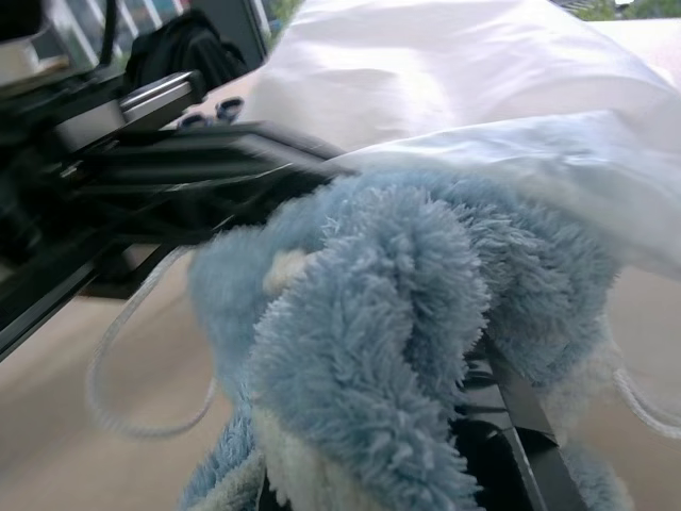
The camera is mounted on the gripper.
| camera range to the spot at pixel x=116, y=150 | 0.096 metres |
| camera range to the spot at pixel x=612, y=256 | 0.079 metres |
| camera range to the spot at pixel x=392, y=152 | 0.086 metres |
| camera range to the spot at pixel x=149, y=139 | 0.094 metres |
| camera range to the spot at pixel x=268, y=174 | 0.087 metres |
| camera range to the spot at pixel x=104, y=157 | 0.096 metres |
